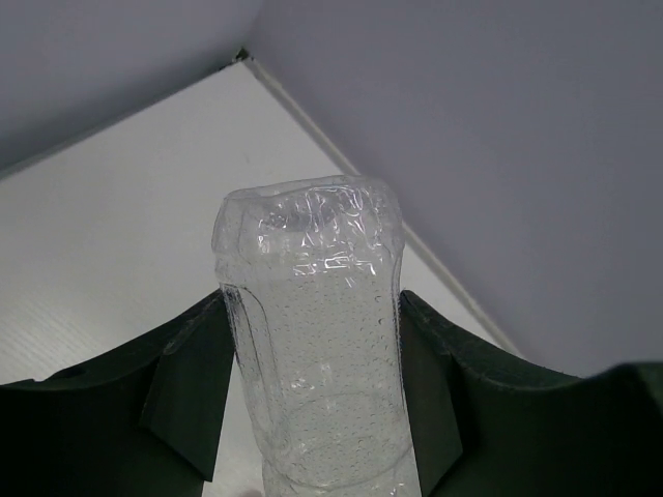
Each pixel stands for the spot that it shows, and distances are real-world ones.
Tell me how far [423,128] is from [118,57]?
0.418 metres

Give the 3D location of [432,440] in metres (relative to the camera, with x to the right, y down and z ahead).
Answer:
(0.023, 0.043, 0.094)

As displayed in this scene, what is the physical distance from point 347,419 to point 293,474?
0.099ft

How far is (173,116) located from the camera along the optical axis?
1.777 ft

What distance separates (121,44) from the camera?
1.455 ft

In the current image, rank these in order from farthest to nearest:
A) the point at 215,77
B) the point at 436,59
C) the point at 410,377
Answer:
the point at 215,77
the point at 436,59
the point at 410,377

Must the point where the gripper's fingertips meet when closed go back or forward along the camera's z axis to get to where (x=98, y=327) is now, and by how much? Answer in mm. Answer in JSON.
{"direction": "forward", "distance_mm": 254}

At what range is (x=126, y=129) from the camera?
1.628 feet

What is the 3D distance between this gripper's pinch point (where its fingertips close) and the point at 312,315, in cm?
0.7

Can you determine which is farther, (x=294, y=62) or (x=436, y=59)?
(x=294, y=62)

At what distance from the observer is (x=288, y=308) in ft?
0.482

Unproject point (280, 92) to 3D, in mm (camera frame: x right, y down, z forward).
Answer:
(-92, -274, 683)

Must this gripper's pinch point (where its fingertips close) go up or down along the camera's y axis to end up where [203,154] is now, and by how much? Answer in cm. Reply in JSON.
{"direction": "up", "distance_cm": 15.1}

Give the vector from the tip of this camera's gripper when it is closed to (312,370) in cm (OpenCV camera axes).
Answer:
(-0.3, 2.8, 0.4)

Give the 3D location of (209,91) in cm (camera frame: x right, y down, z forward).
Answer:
(-18.3, -23.9, 59.2)

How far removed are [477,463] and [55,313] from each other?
0.435 m

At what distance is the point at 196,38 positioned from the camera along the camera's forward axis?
1.830ft

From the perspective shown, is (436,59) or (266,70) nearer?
(436,59)

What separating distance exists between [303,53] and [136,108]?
0.884 feet

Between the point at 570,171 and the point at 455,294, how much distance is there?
0.965 feet

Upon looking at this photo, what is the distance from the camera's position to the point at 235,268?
14.1 centimetres

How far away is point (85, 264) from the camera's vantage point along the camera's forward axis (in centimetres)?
41.7

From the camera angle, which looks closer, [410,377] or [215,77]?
[410,377]

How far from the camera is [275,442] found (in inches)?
6.11

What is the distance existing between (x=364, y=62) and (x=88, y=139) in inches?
15.25

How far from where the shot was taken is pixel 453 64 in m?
0.543

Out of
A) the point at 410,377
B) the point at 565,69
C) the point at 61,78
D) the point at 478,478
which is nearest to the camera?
the point at 478,478
